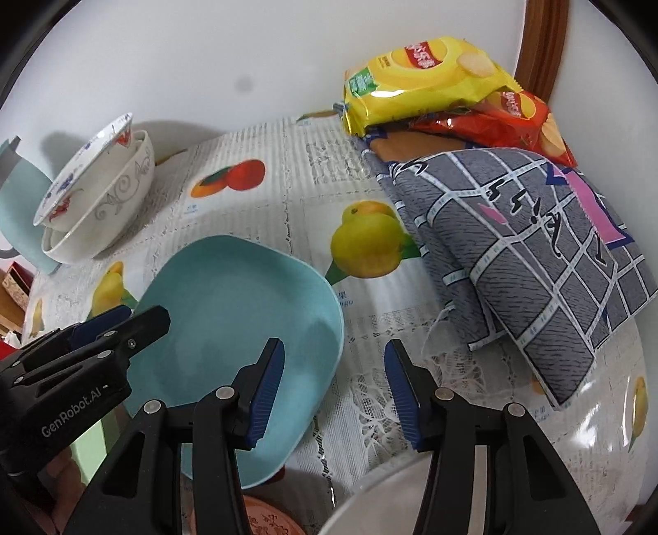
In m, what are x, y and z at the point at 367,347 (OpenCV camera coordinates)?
(0.020, 0.041, 0.149)

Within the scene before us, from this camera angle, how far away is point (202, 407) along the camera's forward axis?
6.6cm

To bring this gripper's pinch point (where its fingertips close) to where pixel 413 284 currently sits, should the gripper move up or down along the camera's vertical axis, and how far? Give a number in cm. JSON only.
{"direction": "up", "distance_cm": 3.4}

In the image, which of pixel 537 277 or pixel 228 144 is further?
pixel 228 144

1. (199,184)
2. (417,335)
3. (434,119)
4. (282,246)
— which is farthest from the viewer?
(199,184)

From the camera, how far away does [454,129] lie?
0.214 metres

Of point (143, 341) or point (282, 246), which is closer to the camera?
point (143, 341)

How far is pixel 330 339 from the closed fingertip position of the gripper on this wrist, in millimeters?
7

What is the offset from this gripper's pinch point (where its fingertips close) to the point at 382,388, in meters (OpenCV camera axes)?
(0.027, 0.026, 0.007)

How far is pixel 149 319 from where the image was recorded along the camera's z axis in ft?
0.381

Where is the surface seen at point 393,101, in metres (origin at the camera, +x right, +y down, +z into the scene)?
(0.055, -0.167, 0.189)

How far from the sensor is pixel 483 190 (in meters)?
0.151

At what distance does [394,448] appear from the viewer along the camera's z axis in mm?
119

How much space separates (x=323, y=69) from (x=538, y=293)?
348 mm

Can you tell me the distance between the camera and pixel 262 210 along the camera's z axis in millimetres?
205

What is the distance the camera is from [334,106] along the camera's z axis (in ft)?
0.918

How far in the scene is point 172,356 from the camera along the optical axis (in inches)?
5.91

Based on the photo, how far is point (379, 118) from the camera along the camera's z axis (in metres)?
0.207

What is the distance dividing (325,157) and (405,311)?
0.569 feet

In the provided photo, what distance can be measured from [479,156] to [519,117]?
0.382ft

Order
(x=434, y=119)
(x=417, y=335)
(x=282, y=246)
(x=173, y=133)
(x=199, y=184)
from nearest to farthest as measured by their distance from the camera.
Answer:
(x=417, y=335) < (x=282, y=246) < (x=434, y=119) < (x=199, y=184) < (x=173, y=133)

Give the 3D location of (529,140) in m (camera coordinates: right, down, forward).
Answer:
(0.208, -0.149, 0.179)

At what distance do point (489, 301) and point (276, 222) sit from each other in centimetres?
16.2

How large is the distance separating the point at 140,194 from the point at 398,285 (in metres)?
0.270

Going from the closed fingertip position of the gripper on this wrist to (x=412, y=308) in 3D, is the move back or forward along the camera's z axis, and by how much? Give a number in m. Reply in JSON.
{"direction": "forward", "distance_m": 0.030}

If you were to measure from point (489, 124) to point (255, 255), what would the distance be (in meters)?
0.262

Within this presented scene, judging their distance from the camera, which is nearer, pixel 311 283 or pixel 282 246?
pixel 311 283
